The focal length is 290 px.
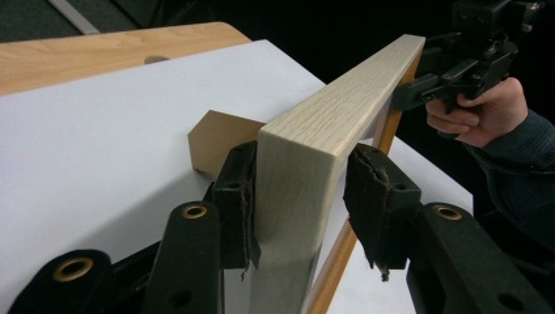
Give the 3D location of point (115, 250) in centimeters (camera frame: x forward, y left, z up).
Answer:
(20.4, 11.7, -6.7)

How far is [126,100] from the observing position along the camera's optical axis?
1.002 ft

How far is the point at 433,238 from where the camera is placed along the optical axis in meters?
0.061

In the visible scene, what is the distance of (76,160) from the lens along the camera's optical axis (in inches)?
9.29

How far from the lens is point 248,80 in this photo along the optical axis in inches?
17.60

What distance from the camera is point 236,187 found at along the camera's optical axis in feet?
0.249

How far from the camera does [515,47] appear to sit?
0.263 metres

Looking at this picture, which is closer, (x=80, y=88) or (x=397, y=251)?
(x=397, y=251)

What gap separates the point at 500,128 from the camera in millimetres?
319

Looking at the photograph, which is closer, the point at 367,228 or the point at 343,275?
the point at 367,228

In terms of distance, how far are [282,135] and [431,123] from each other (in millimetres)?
318

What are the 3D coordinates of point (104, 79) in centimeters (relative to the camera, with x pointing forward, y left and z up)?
(31.2, 19.2, 8.7)

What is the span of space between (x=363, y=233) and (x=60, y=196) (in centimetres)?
22.7

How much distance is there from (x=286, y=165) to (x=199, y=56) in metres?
0.406

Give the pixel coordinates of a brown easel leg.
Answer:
(214, 140)

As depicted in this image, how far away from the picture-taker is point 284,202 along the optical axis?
8.1 centimetres

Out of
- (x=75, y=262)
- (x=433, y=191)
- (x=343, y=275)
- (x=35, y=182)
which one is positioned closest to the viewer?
(x=75, y=262)

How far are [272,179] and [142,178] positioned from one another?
0.209 m
